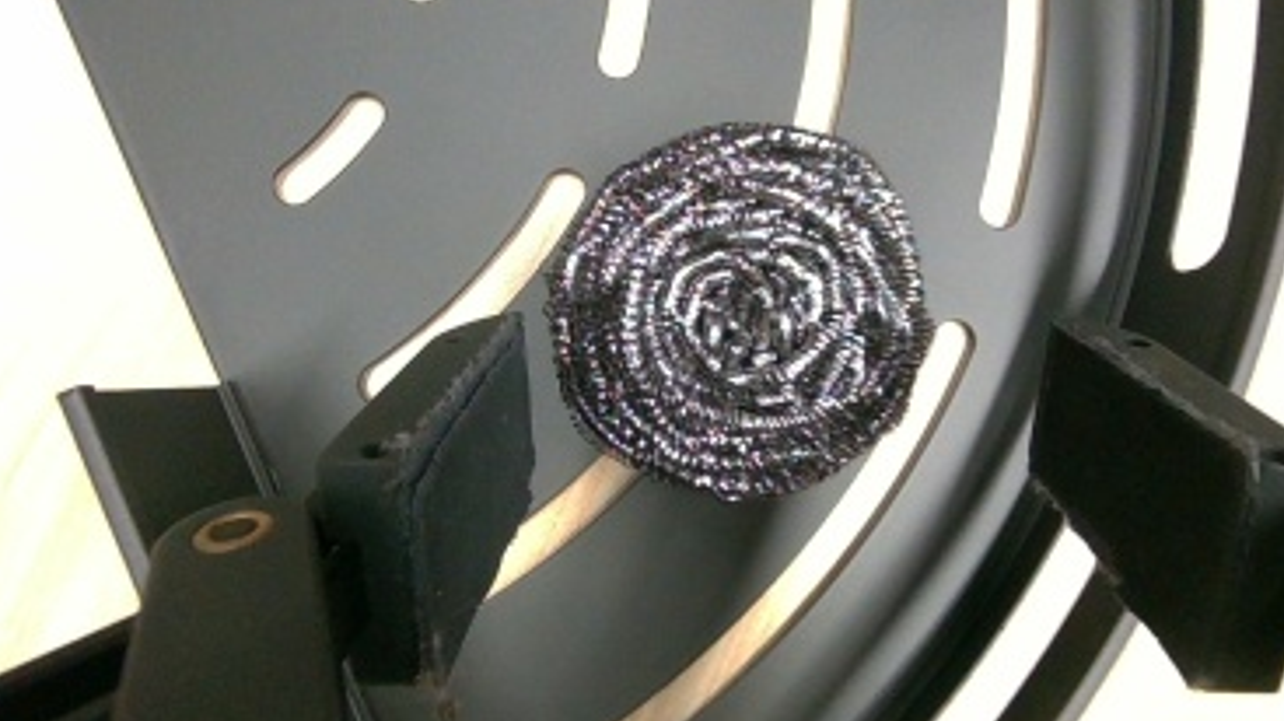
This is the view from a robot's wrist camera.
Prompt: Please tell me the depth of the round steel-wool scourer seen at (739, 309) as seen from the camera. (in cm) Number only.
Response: 10.6

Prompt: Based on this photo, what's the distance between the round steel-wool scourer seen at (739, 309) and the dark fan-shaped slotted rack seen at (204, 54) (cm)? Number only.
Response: 11.8

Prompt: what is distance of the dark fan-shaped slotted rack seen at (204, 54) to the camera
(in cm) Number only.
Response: 14.3

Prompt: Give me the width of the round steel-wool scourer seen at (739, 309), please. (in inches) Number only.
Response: 2.2

